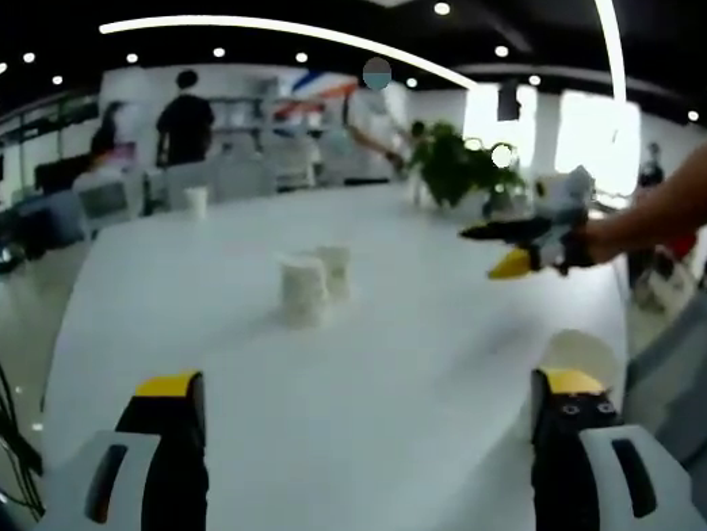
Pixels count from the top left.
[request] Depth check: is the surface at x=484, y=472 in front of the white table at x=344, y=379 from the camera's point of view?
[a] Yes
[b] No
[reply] [a]
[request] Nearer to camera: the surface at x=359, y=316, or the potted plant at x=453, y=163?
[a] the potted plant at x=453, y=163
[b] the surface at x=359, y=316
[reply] [b]
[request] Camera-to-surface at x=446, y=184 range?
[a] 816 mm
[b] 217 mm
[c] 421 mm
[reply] [a]
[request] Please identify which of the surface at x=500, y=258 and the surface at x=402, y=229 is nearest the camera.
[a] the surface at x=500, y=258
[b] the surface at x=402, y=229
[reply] [a]
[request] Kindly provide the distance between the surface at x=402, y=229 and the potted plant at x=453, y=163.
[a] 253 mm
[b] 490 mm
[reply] [a]
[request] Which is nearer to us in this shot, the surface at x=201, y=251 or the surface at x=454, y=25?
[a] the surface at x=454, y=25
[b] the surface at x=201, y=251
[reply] [b]
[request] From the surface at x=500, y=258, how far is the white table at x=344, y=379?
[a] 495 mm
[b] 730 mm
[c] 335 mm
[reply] [a]
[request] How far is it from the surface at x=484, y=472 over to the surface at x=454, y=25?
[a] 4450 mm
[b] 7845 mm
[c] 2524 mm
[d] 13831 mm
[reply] [a]
